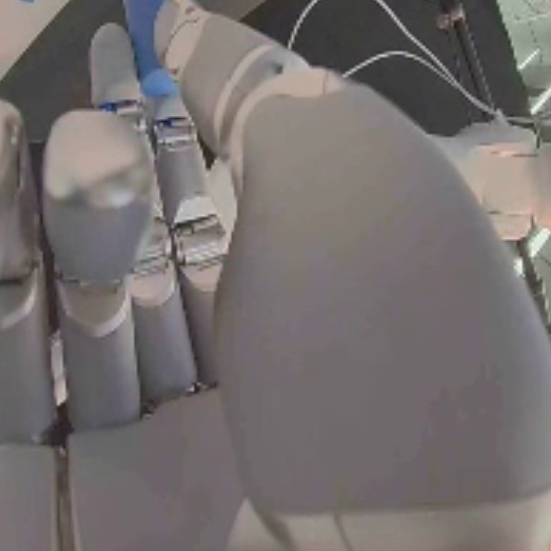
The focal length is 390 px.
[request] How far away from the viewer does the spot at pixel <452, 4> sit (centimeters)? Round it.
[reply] I'd estimate 56 centimeters.
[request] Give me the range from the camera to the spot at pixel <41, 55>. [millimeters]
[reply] Its depth is about 284 millimeters.
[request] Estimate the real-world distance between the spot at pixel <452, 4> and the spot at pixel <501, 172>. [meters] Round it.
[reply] Roughly 0.32 meters.
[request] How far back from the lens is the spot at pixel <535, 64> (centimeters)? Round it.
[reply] Roughly 351 centimeters from the viewpoint.
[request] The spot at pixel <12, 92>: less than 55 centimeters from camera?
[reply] Yep
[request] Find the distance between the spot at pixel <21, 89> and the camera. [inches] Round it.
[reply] Somewhere near 12 inches.
